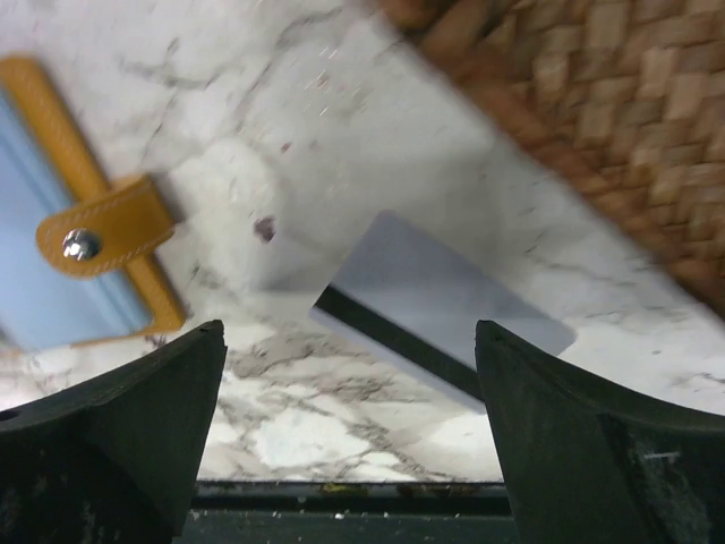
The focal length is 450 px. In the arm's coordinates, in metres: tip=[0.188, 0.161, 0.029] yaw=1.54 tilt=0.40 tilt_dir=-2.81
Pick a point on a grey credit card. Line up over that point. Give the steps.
Grey credit card: at (406, 297)
Going straight down, the gripper lands at: (358, 303)
Gap right in the image ≈ 0.018 m
Gap up in the image ≈ 0.004 m
Image right, in the arm's axes = (cos(yaw), sin(yaw)) = (cos(1.54), sin(1.54)) = (0.031, 1.000)
Image up, in the arm's axes = (-sin(yaw), cos(yaw)) = (-1.000, 0.031)
Move = gap right × image right + gap up × image up = 0.018 × (0.031, 1.000) + 0.004 × (-1.000, 0.031) = (-0.003, 0.018) m
Target = tip + move = (0.188, 0.161) + (-0.003, 0.018) = (0.185, 0.179) m
Length of the move = √((-0.003)² + 0.018²) = 0.018 m
Lined up to begin with (within 0.02 m)? 0.018 < 0.02, so yes
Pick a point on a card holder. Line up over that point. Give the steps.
Card holder: at (82, 277)
Going straight down, the gripper lands at: (358, 303)
Gap right in the image ≈ -0.080 m
Gap up in the image ≈ 0.025 m
Image right, in the arm's axes = (cos(yaw), sin(yaw)) = (cos(1.54), sin(1.54)) = (0.031, 1.000)
Image up, in the arm's axes = (-sin(yaw), cos(yaw)) = (-1.000, 0.031)
Move = gap right × image right + gap up × image up = -0.080 × (0.031, 1.000) + 0.025 × (-1.000, 0.031) = (-0.027, -0.079) m
Target = tip + move = (0.188, 0.161) + (-0.027, -0.079) = (0.161, 0.082) m
Length of the move = √((-0.027)² + (-0.079)²) = 0.083 m
Lined up to begin with (within 0.02 m)? 0.083 ≥ 0.02, so no
